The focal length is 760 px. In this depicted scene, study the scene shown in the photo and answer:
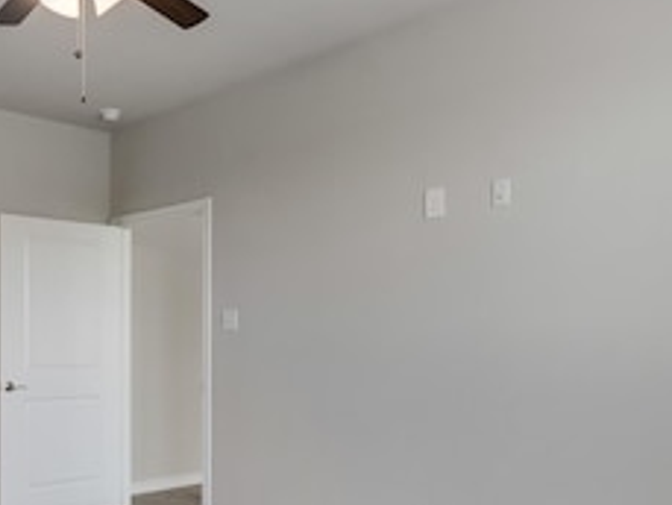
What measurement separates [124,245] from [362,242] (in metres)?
2.05

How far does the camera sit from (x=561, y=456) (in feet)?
10.9

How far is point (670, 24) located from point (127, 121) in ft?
10.9

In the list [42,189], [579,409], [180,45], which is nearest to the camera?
[579,409]

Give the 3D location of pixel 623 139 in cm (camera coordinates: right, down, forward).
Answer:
(105, -41, 331)

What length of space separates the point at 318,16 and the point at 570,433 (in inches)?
85.3

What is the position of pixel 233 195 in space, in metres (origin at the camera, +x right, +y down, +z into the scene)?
(-0.66, -0.34, 4.66)

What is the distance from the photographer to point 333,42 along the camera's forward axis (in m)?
4.11

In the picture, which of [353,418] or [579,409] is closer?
[579,409]

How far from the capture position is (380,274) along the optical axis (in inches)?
155

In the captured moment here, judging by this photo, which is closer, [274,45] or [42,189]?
[274,45]

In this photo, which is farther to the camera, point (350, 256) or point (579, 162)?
point (350, 256)

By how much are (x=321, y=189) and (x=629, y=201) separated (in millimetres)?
1531

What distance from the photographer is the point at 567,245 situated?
3.41 meters

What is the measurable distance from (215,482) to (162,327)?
178 cm

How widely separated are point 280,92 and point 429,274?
57.0 inches

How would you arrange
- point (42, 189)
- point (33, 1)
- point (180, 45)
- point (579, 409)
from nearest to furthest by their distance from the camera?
point (33, 1)
point (579, 409)
point (180, 45)
point (42, 189)

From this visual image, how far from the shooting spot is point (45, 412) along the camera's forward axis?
4.72m

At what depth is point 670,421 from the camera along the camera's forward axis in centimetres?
311

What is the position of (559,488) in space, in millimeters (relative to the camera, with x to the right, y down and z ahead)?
(876, 993, 3324)

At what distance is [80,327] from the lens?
4.98m

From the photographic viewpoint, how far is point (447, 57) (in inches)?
150

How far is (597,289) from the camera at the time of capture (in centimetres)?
332
